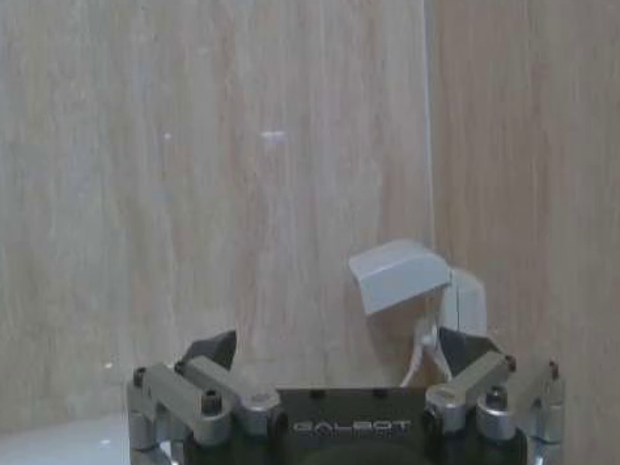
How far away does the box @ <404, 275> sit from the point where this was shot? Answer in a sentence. The z-distance from the camera to the box @ <404, 275> is 482 millimetres.
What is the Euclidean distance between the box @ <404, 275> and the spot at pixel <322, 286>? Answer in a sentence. A straight line from the box @ <404, 275> to the spot at pixel <322, 286> would be 151 millimetres long.
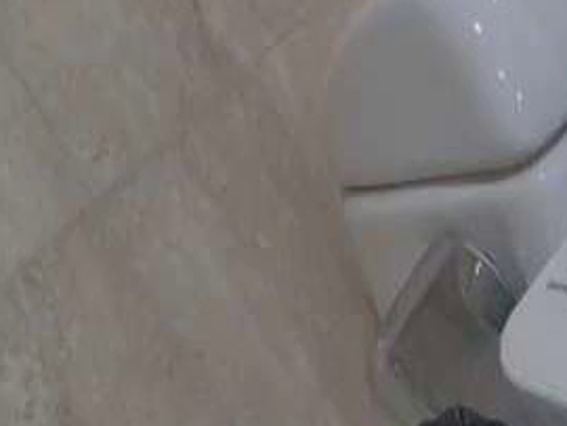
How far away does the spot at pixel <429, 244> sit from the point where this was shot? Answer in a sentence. The z-distance from the camera to the spot at pixel <429, 244> is 307 millimetres.
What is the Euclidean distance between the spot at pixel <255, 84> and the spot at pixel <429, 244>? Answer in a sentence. A straight line from the spot at pixel <255, 84> to the spot at pixel <429, 244> would be 142 millimetres long.
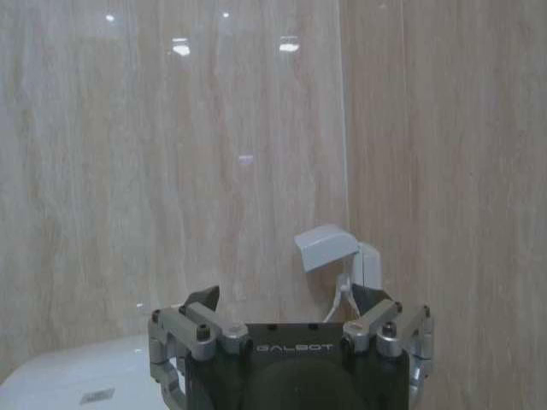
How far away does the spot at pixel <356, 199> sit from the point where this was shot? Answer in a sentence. The z-distance from the camera to the spot at pixel <356, 199> is 596 millimetres.
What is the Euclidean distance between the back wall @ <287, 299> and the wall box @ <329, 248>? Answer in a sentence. A straight line from the back wall @ <287, 299> to the wall box @ <329, 248> would be 170 millimetres long.
